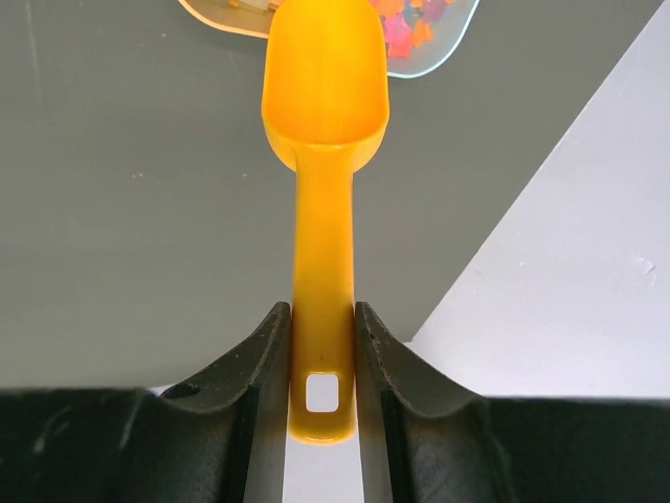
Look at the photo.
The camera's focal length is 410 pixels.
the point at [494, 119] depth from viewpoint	43 cm
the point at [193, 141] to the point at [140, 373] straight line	33 cm
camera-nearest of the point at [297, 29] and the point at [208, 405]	the point at [208, 405]
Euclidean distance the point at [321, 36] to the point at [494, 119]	33 cm
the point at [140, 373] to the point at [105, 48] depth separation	26 cm
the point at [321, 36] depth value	15 cm
